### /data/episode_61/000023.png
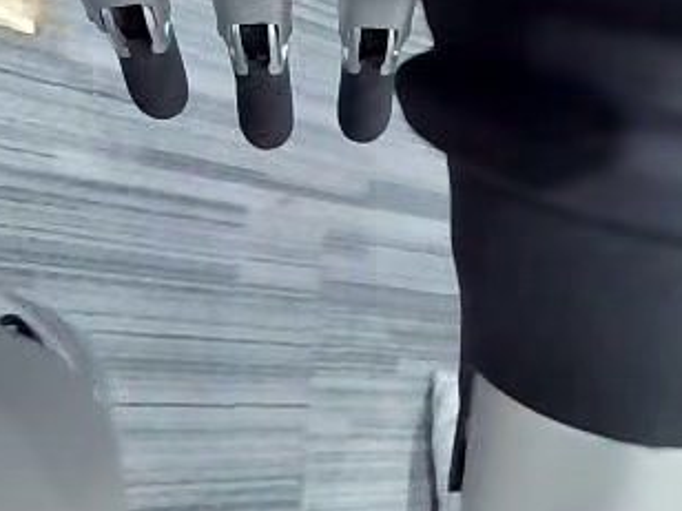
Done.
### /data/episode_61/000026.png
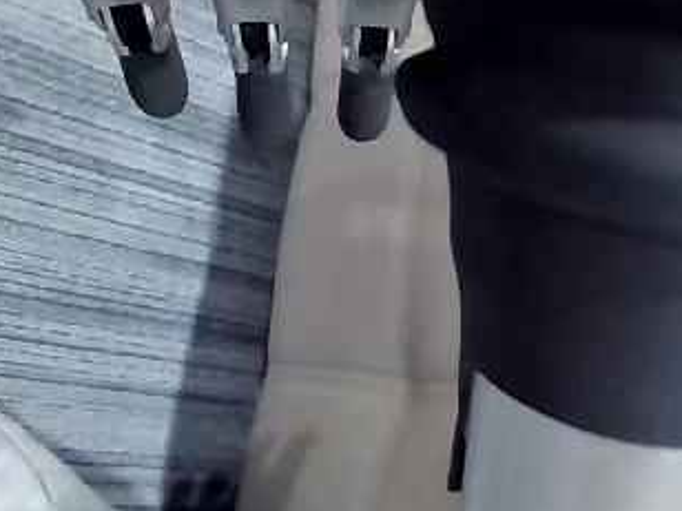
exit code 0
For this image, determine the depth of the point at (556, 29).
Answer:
52 mm from the camera.
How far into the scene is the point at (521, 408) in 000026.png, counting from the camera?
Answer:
64 mm or so.
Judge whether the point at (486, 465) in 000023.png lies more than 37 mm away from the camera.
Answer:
Yep.
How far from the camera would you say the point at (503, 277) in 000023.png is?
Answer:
The camera is 63 mm from the point at (503, 277) in 000023.png.
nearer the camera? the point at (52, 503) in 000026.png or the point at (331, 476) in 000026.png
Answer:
The point at (52, 503) in 000026.png, I think.
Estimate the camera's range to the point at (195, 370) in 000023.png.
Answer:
It's about 578 mm away.
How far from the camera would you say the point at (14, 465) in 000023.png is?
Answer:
About 142 mm from the camera.
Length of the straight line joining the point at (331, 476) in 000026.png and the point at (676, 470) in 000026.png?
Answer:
About 329 mm apart.
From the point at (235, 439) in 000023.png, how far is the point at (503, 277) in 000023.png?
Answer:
Straight line: 560 mm.
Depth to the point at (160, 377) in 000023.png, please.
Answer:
Its depth is about 565 mm.
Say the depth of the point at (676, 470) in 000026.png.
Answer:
It's roughly 61 mm from the lens.
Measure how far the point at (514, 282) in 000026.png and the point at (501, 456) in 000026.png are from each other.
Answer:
About 19 mm apart.
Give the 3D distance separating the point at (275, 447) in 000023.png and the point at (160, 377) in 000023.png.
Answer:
Close to 122 mm.
